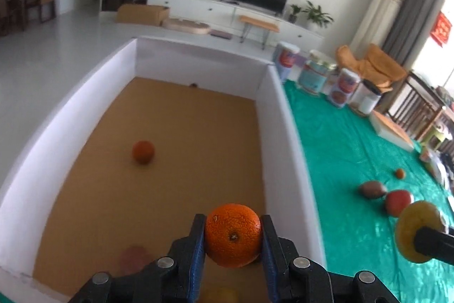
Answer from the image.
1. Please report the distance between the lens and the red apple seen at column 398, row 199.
Approximately 0.343 m.
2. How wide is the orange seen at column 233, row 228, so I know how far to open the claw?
It measures about 0.028 m.
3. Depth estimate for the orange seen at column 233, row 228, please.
Its depth is about 0.105 m.
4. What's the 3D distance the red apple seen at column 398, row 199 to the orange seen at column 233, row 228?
Roughly 0.413 m.
